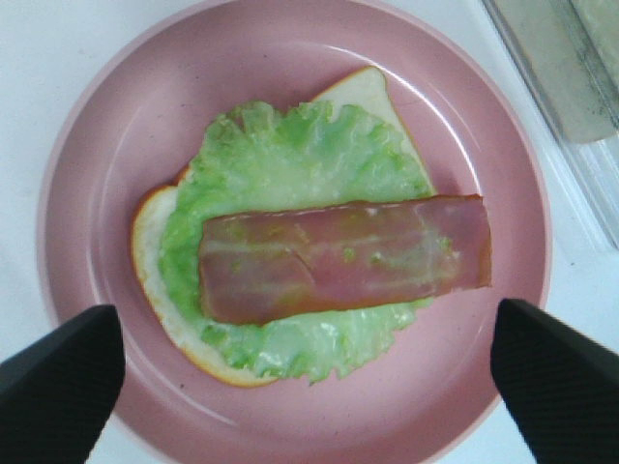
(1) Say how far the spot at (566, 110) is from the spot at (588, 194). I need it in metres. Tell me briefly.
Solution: The distance is about 0.049 m.
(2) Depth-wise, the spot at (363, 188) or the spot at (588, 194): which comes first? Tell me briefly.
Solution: The spot at (363, 188) is the nearer one.
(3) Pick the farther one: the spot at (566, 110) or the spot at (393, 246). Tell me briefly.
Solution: Farther: the spot at (566, 110)
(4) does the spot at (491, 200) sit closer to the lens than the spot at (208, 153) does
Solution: no
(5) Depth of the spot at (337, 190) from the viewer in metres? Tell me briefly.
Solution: The spot at (337, 190) sits about 0.195 m away.
